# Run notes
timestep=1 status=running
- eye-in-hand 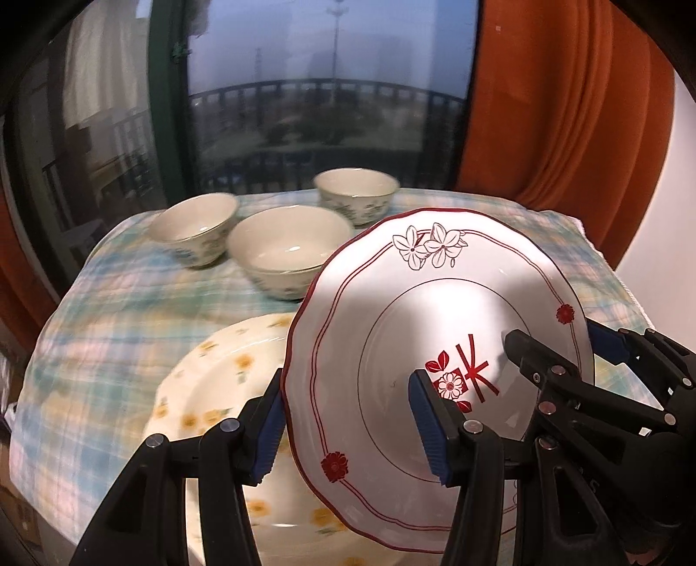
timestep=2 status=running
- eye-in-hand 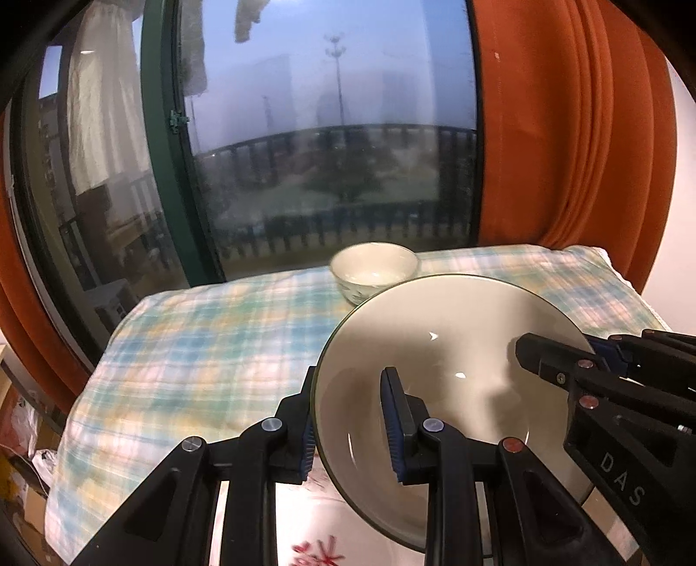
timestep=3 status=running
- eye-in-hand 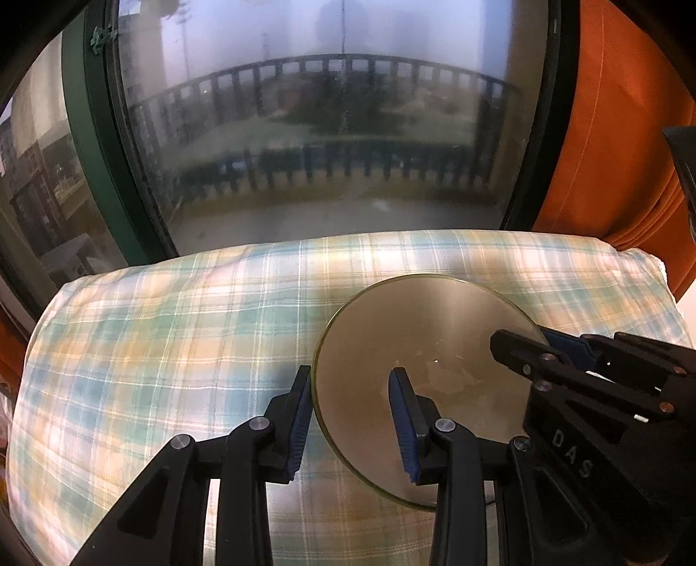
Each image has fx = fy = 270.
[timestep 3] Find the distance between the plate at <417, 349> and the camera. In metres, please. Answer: Roughly 0.147 m.
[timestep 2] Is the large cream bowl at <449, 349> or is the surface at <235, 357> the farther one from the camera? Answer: I think the surface at <235, 357>.
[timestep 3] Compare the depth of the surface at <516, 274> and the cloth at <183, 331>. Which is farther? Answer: The surface at <516, 274> is deeper.
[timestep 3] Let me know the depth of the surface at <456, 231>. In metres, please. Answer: Estimated at 0.274 m.
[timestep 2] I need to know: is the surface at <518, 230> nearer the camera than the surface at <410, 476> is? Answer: nope
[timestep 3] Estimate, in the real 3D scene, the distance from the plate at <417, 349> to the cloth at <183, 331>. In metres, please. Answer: Approximately 0.193 m.
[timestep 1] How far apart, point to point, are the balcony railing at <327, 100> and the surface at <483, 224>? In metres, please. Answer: Best guess: 0.577 m.
